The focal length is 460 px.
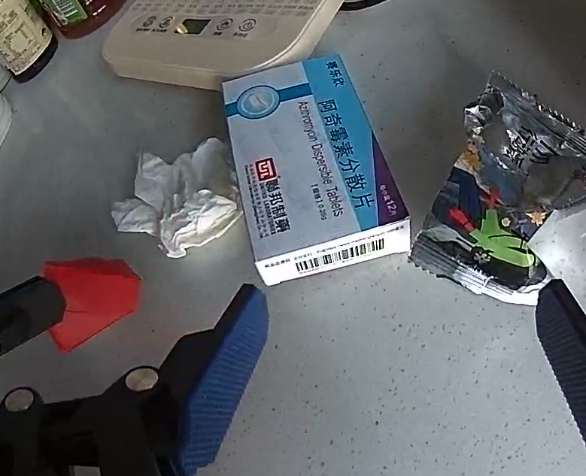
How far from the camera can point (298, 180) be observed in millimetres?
191

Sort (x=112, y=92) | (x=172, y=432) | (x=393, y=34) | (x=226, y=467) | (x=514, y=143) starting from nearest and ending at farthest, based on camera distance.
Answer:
(x=172, y=432), (x=514, y=143), (x=226, y=467), (x=393, y=34), (x=112, y=92)

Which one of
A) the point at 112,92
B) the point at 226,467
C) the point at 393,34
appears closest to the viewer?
the point at 226,467

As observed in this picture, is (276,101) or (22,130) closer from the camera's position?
(276,101)

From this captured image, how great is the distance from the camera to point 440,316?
0.581ft

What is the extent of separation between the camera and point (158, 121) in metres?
0.280

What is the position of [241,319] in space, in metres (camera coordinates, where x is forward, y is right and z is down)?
(0.106, -0.012, 0.019)

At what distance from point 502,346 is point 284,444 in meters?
0.096

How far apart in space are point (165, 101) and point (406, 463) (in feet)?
0.810

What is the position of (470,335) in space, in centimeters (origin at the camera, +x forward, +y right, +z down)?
(17.0, 6.8, 4.0)

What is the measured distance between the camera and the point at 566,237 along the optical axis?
0.170 metres

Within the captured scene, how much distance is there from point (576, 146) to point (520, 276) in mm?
60

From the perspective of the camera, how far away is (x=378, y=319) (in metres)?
0.186

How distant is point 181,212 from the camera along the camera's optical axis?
0.712ft

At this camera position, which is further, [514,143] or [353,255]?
[353,255]

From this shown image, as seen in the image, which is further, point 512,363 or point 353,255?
point 353,255

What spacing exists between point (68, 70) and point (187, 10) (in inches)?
5.82

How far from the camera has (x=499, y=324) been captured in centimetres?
16.7

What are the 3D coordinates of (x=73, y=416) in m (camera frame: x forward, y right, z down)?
(0.080, -0.045, 0.036)

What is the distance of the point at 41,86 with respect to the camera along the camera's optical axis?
14.21 inches

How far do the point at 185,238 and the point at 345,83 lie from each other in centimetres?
10.7

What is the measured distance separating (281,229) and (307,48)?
0.112 metres

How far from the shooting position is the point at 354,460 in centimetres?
16.6
